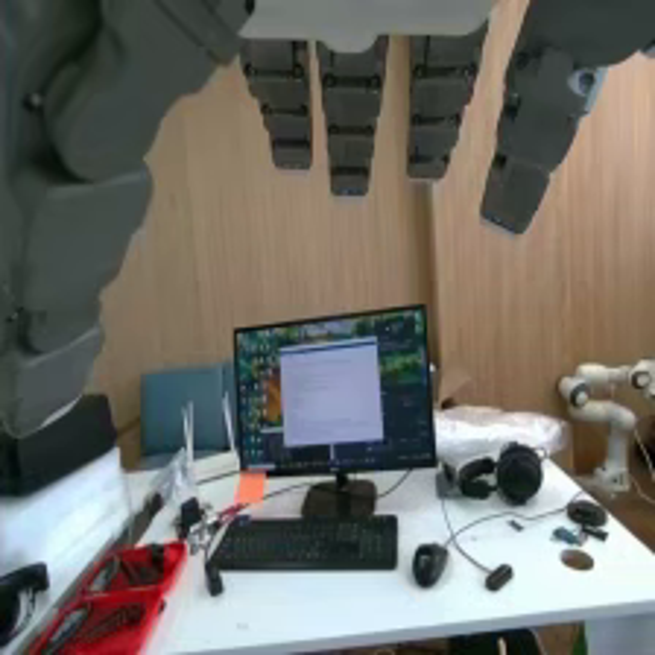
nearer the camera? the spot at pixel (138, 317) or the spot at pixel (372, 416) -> The spot at pixel (372, 416)
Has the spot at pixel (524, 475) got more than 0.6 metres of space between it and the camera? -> Yep
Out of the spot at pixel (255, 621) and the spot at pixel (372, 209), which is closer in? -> The spot at pixel (255, 621)
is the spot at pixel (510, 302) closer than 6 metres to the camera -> Yep
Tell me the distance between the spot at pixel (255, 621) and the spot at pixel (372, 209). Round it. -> Approximately 2.2 metres
